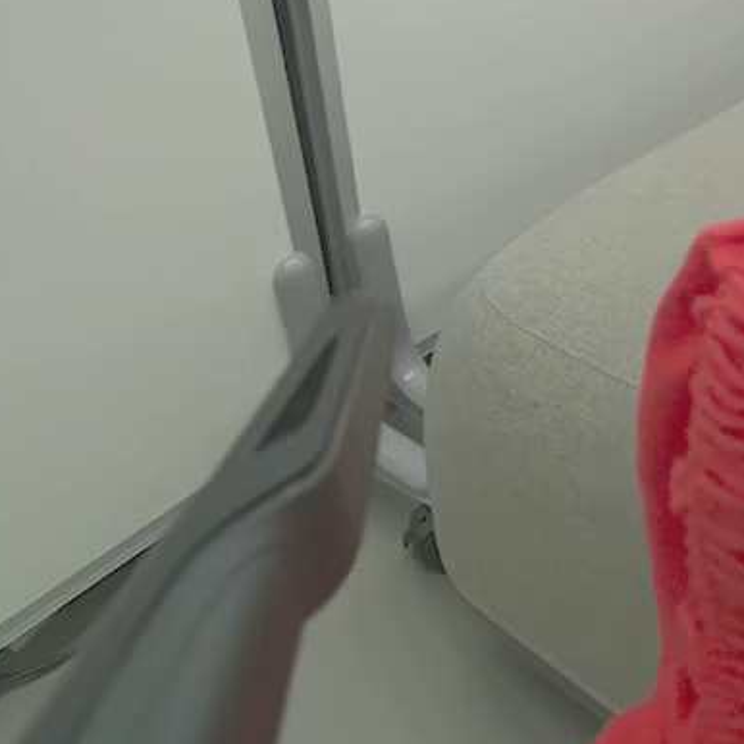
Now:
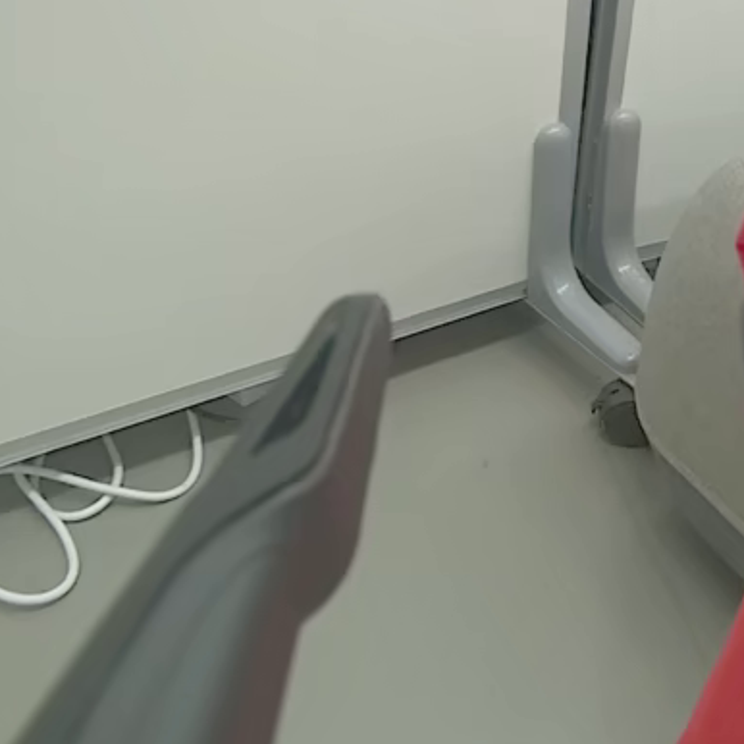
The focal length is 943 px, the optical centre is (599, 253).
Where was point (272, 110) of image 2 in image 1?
out of view
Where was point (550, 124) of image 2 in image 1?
[285, 258]
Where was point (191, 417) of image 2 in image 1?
out of view
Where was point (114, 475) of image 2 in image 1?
out of view
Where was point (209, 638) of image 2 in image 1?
on the gripper
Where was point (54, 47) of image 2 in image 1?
out of view
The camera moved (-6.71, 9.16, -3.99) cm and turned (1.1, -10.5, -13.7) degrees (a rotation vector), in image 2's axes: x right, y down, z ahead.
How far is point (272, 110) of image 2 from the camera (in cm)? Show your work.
In image 1: out of view, so can't triangulate
Depth by eye ≈ 68.4 cm
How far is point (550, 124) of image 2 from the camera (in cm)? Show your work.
In image 1: (285, 258)
Lens distortion: small
Corrected for the turn = (285, 258) rotated by (-1.1, 10.5, 13.7) degrees = (472, 224)
Parallax in y = 224 - 124 = 100 px
Pixels from centre = 224 - 253 = -29 px
Depth = (focal length × move down - pixels from centre × move ahead) / parallax = (943 × 9.16 - (-29) × (-3.99)) / 100 = (8637.88 - 115.71) / 100 = 8522.17 / 100 = 85.2 cm
